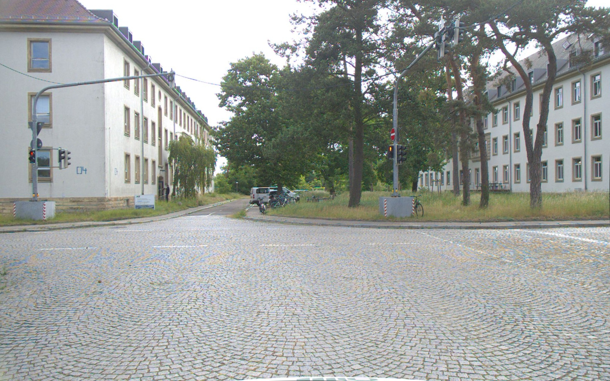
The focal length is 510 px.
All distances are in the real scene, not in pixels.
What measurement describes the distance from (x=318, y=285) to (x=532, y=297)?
3.12 m

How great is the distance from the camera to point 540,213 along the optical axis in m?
23.7

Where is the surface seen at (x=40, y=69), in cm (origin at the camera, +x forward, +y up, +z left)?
(3434, 756, 1802)

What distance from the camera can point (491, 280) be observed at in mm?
8663

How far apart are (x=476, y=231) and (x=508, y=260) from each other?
739cm

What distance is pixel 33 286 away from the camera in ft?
27.9

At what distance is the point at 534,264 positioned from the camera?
34.7 ft

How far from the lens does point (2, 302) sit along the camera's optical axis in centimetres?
727

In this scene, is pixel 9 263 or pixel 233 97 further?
pixel 233 97

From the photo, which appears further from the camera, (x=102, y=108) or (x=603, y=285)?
(x=102, y=108)

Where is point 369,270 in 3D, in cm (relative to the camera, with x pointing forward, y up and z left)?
(972, -150, -113)

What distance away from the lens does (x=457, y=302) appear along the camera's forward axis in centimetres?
690

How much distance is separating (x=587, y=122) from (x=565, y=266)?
42328 millimetres

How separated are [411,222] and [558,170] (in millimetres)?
35566

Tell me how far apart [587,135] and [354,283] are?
4623 cm

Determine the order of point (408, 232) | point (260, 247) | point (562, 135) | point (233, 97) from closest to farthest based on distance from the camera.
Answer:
point (260, 247) → point (408, 232) → point (233, 97) → point (562, 135)

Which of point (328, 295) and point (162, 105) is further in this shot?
point (162, 105)

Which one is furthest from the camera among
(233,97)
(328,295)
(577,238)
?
(233,97)

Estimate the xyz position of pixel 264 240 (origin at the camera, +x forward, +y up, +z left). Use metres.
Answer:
(15.42, -1.53, 1.36)

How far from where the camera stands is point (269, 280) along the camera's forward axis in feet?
28.6

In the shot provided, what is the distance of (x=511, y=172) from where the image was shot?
61847mm

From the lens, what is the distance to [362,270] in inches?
384

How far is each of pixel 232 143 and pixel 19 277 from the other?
34.7 m
